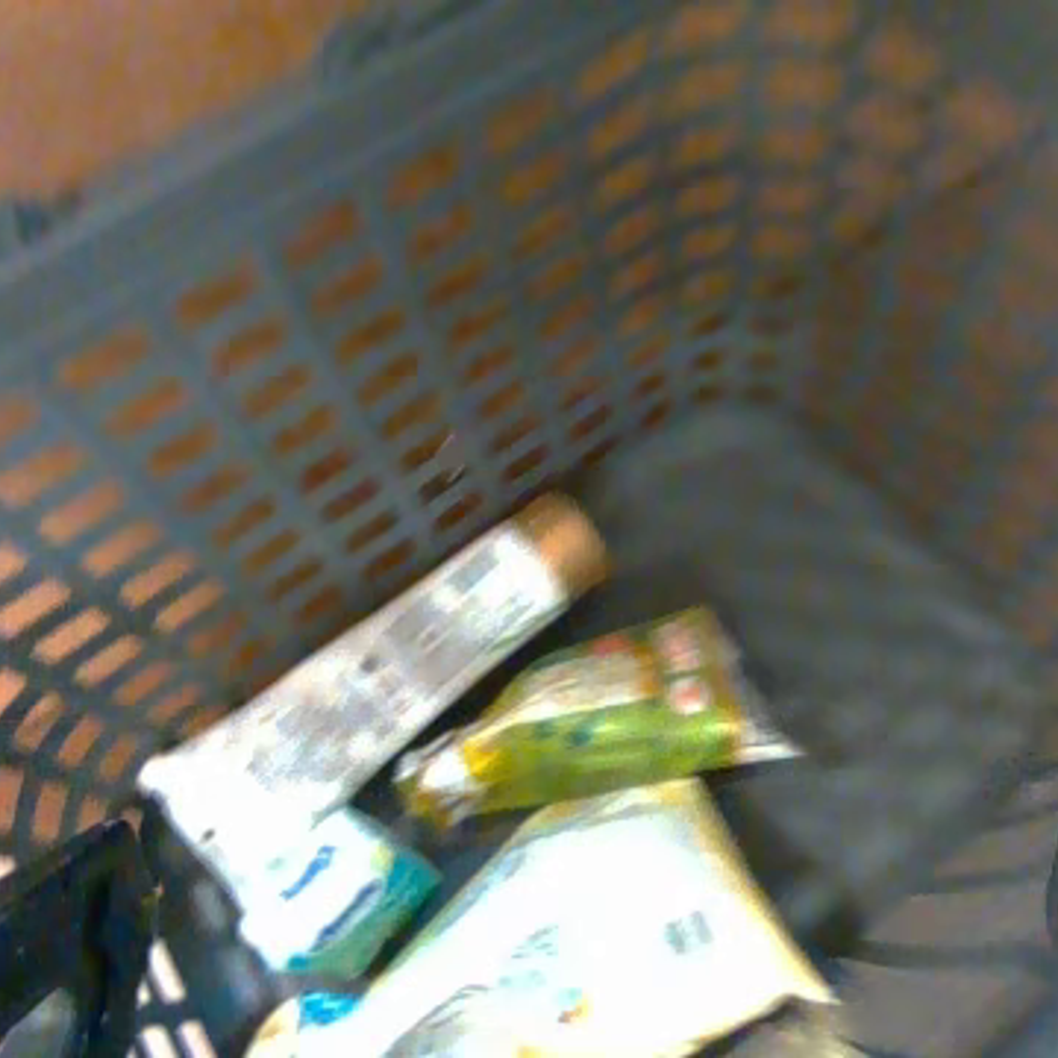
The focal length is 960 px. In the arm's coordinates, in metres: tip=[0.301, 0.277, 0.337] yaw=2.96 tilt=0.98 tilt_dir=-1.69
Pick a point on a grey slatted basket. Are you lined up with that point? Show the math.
Grey slatted basket: at (974, 321)
Where the gripper would land if it went straight down: (666, 1018)
Gap right in the image ≈ 0.115 m
Gap up in the image ≈ 0.214 m
Image right, in the arm's axes = (cos(yaw), sin(yaw)) = (cos(2.96), sin(2.96)) = (-0.984, 0.181)
Image up, in the arm's axes = (-sin(yaw), cos(yaw)) = (-0.181, -0.984)
Move = gap right × image right + gap up × image up = 0.115 × (-0.984, 0.181) + 0.214 × (-0.181, -0.984) = (-0.152, -0.190) m
Goal = tip + move = (0.301, 0.277) + (-0.152, -0.190) = (0.149, 0.087) m
Length of the move = √((-0.152)² + (-0.190)²) = 0.243 m
Lined up (within 0.02 m)? 0.243 ≥ 0.02, so no
